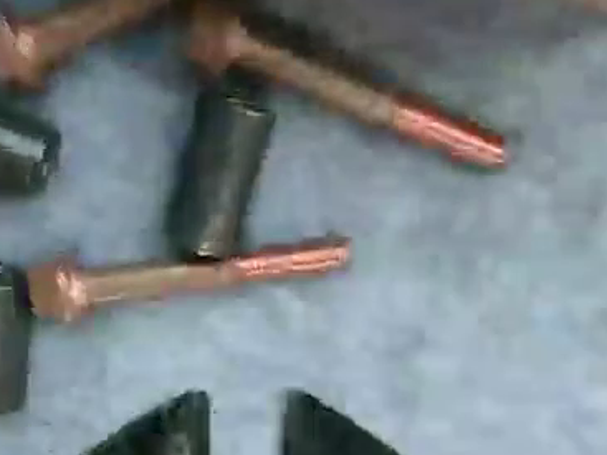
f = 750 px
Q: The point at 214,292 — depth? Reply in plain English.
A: The distance from the camera to the point at 214,292 is 18.1 cm.
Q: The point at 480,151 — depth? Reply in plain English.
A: The distance from the camera to the point at 480,151 is 16.8 cm.
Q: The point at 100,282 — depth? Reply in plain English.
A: The distance from the camera to the point at 100,282 is 17.0 cm.
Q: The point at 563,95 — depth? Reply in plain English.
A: The distance from the camera to the point at 563,95 is 17.0 cm.
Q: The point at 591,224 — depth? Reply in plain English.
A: The distance from the camera to the point at 591,224 is 17.8 cm.
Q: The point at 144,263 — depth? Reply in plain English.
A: The distance from the camera to the point at 144,263 is 17.4 cm.
